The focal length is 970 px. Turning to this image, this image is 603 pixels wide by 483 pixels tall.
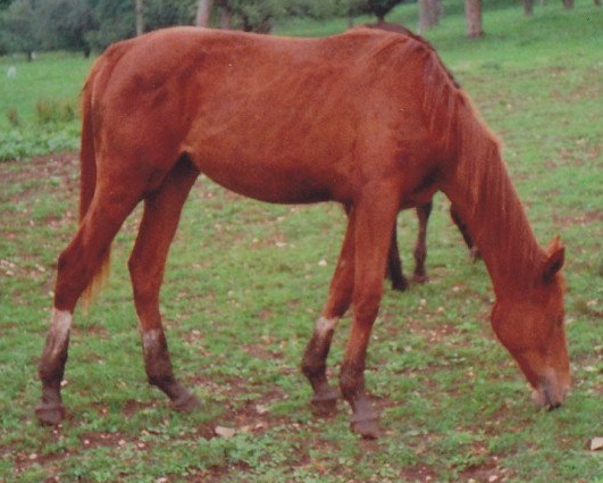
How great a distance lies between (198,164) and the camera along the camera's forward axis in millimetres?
5402

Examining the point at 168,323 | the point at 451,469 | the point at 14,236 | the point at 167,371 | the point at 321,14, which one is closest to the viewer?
the point at 451,469

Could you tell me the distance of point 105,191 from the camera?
5.34 metres

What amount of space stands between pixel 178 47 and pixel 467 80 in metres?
15.6

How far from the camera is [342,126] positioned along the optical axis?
512 cm

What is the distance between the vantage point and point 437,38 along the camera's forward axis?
34382mm

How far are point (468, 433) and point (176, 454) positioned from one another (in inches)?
58.9

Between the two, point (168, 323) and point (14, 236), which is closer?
point (168, 323)

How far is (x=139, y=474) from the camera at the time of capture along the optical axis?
15.3 feet

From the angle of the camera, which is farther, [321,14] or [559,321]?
[321,14]

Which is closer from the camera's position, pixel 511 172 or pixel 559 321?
pixel 559 321

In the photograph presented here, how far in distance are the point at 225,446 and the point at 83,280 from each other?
4.10 ft

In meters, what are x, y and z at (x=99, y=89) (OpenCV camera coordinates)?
(-1.15, -0.86, 5.48)

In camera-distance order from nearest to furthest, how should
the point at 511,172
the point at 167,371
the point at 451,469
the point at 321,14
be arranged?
the point at 451,469 < the point at 167,371 < the point at 511,172 < the point at 321,14

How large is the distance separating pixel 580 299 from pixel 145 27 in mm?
42310

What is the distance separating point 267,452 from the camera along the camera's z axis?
4919 mm

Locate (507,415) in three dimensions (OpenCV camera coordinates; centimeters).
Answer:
(112, 95, 528)

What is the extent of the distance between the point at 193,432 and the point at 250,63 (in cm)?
206

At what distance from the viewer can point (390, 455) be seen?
4840 millimetres

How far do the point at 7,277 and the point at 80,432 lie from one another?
3676 millimetres

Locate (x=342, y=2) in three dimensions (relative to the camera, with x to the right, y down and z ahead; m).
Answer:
(1.82, -10.61, 42.85)

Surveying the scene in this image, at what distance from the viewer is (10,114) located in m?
16.5

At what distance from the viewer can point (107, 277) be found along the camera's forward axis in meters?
5.67
